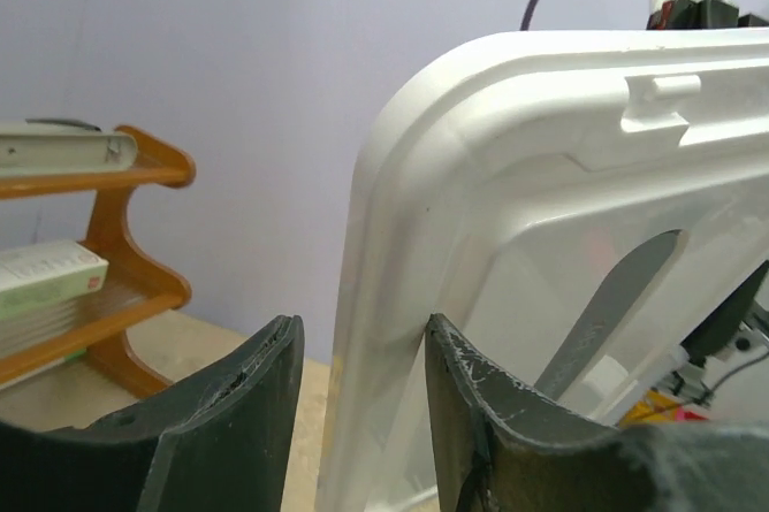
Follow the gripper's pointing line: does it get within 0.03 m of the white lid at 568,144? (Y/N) N
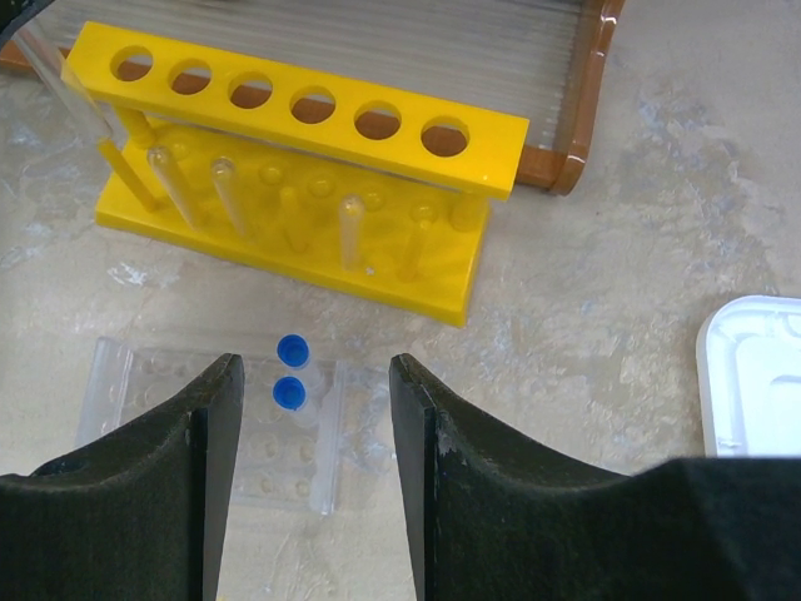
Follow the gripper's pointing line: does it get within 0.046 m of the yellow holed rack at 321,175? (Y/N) N
